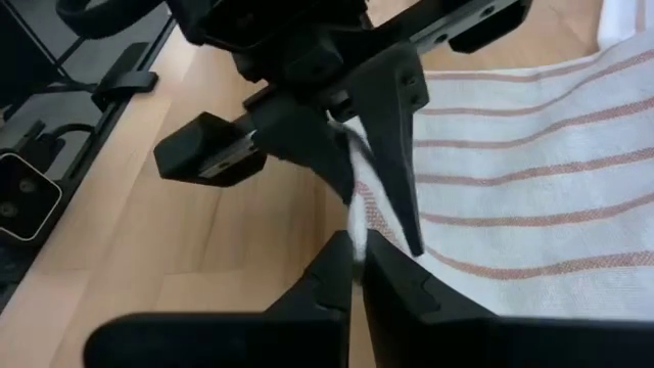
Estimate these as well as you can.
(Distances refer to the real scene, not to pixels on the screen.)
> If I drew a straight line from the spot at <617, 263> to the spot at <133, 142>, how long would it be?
330mm
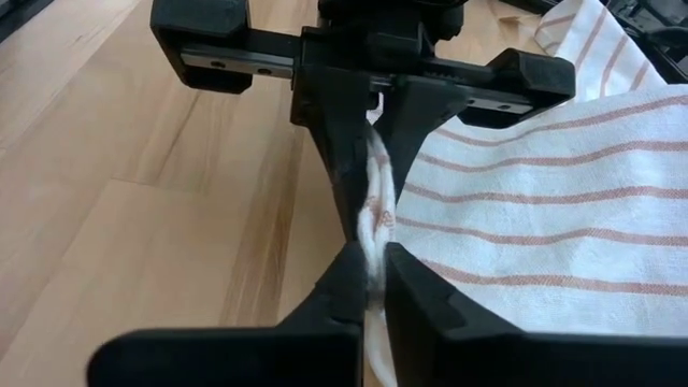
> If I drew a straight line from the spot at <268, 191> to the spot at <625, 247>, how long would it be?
207mm
